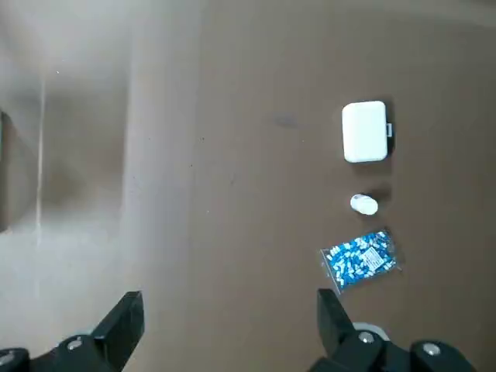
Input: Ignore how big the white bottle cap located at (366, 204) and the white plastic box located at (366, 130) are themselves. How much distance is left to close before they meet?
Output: 0.06 meters
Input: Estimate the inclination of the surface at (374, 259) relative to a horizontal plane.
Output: 4°
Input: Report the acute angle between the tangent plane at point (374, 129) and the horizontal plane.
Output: 3°
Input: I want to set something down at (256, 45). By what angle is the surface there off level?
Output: 0°
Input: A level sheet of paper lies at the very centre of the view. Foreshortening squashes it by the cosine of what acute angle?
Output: 5°
